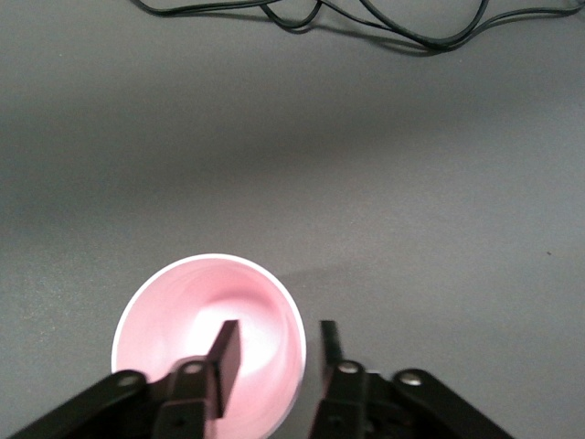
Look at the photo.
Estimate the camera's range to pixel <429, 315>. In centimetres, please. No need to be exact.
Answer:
Around 22 cm.
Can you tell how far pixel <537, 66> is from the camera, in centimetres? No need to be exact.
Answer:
Around 27 cm.
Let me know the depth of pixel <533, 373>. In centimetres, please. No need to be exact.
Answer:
Around 22 cm.
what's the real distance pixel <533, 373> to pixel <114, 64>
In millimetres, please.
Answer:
Around 354 mm.
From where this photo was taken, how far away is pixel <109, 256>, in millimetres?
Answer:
Around 227 mm.
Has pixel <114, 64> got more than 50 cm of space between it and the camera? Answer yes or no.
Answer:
No.
